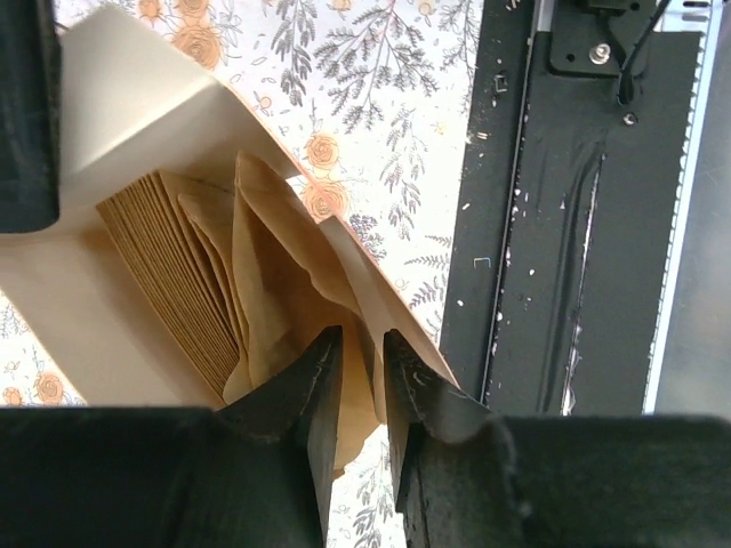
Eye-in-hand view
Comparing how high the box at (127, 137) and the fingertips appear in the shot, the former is higher.
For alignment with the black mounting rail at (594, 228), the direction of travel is right.
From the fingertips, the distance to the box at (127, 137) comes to 9.6 cm.
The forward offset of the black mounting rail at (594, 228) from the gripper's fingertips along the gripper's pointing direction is 17.1 cm.
